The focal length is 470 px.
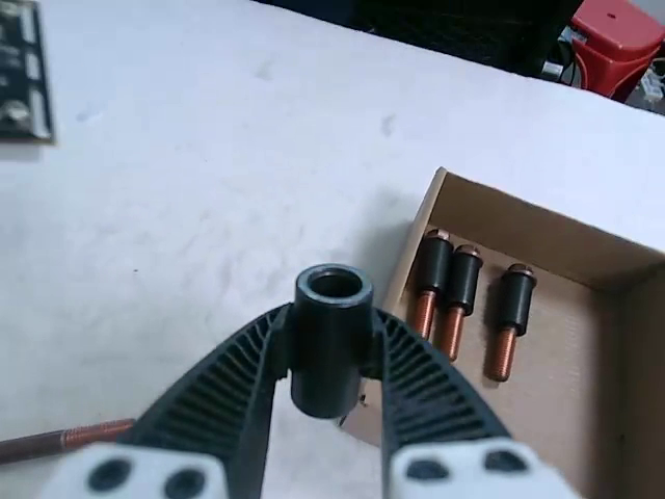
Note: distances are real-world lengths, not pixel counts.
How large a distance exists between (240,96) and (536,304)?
0.868 ft

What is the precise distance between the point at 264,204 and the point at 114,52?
19.6cm

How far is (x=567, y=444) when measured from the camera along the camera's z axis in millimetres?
248

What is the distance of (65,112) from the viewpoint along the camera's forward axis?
0.330m

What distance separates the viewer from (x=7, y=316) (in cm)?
24.1

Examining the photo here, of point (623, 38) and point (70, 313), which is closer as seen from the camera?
point (70, 313)

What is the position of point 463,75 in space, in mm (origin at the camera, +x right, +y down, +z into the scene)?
(110, -160, 430)

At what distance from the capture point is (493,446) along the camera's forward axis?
0.081 m

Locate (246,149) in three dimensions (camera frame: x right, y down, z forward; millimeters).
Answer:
(-69, -72, 336)

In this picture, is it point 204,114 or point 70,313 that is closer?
point 70,313

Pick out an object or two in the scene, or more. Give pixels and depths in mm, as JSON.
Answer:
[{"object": "sleeve", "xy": [331, 301], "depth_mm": 116}]

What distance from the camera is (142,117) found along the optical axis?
13.33 inches

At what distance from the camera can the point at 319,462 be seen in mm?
223

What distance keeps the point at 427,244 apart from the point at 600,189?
0.174 meters

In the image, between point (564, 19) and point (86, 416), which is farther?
point (564, 19)

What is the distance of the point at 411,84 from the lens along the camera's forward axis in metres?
0.411

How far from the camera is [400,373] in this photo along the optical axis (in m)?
0.104

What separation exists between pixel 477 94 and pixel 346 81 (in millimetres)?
118
